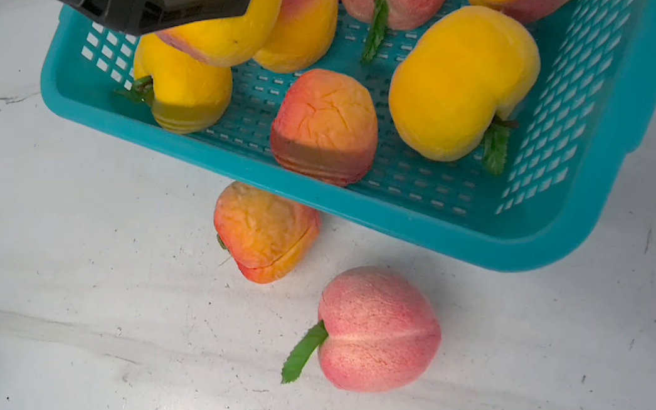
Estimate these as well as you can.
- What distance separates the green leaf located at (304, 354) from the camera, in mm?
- The green leaf located at (304, 354) sits about 241 mm away.
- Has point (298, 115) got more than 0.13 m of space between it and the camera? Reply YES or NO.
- YES
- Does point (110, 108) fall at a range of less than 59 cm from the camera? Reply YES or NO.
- YES
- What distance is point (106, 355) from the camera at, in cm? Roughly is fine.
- Roughly 33 cm.
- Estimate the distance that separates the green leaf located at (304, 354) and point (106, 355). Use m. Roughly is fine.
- About 0.21 m, straight-line.
